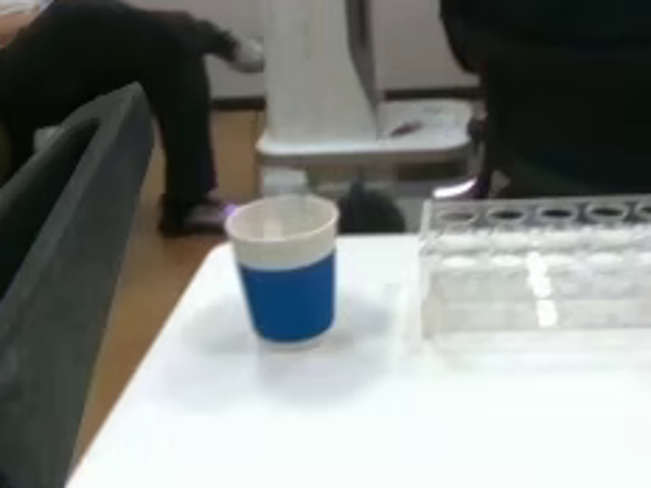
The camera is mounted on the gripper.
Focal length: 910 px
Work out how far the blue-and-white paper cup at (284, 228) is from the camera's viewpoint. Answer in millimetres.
I'd say 656 mm.
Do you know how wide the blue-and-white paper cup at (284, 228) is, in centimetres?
About 6.4 cm, judging by the image.
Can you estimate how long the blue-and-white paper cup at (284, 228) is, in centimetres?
Around 10.6 cm long.
